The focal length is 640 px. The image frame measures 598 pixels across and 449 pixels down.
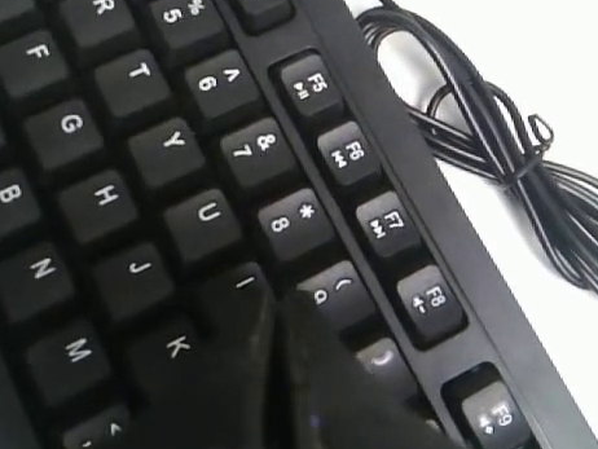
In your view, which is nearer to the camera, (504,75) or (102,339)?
(102,339)

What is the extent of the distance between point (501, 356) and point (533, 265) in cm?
3.8

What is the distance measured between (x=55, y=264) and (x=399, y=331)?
0.079 metres

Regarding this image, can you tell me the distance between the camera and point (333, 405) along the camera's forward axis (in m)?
0.077

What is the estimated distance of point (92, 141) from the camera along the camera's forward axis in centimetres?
14.5

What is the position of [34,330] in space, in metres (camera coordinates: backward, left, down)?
(-0.140, 0.058, 0.023)

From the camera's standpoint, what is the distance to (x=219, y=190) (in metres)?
0.146

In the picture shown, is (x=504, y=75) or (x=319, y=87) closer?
(x=319, y=87)

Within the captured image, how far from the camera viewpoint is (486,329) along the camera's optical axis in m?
0.152

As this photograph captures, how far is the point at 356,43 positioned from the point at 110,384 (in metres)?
0.100

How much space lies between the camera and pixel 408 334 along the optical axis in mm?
149

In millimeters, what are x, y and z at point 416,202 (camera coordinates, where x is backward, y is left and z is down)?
(-154, -28, -5)

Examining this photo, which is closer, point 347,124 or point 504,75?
point 347,124

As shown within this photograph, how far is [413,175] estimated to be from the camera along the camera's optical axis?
156 mm

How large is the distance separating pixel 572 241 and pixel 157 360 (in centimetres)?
11.0

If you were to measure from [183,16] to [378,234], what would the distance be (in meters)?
0.071

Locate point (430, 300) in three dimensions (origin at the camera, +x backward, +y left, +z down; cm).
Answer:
(-14.8, -3.0, 1.7)

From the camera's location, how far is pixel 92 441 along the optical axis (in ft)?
0.449

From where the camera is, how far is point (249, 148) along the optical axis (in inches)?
5.87

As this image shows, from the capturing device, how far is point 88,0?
15.0 centimetres

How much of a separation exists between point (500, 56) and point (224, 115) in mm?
90
